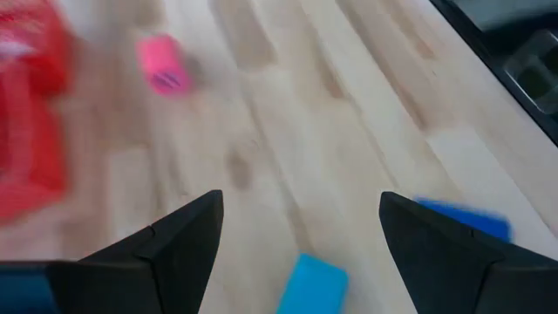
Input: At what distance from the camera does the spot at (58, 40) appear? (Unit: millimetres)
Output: 282
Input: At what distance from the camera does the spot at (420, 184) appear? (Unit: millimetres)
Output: 222
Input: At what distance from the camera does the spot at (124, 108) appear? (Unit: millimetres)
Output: 269
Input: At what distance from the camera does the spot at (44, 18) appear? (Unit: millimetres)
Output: 269
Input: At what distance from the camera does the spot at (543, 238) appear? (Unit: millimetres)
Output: 200
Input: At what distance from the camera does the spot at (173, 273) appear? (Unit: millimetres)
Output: 61
